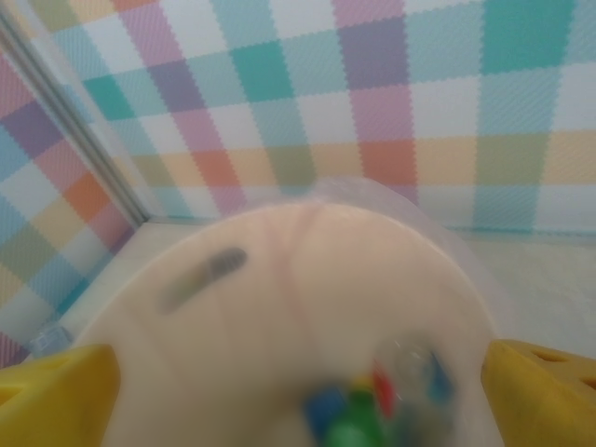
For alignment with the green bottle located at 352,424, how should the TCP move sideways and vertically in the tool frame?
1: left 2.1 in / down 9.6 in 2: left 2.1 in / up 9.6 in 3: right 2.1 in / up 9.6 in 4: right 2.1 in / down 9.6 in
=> 4
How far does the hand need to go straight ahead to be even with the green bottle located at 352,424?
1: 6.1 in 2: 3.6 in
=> 1
